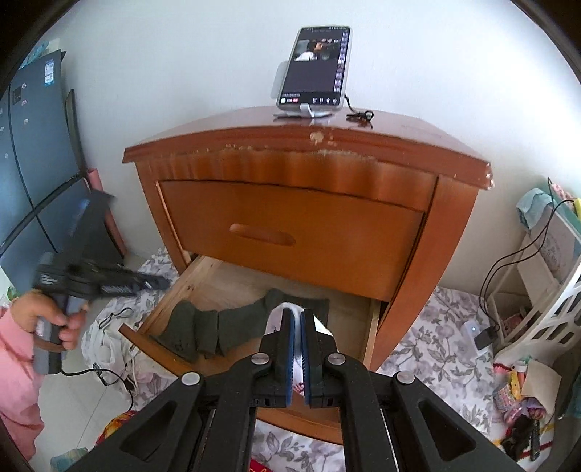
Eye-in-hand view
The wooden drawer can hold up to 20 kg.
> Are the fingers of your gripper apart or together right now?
My gripper is closed, with its fingers together.
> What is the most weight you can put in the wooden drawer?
20 kg
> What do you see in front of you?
I see an orange-brown wooden piece of furniture with an open drawer holding dark and white fabric-like items, a dark-screened device standing on top, and a person in pink holding a black device on the left.
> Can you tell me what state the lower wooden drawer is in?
Pulled open
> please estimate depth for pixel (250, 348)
343 mm
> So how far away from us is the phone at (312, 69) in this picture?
193 mm
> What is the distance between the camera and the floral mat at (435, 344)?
472 mm
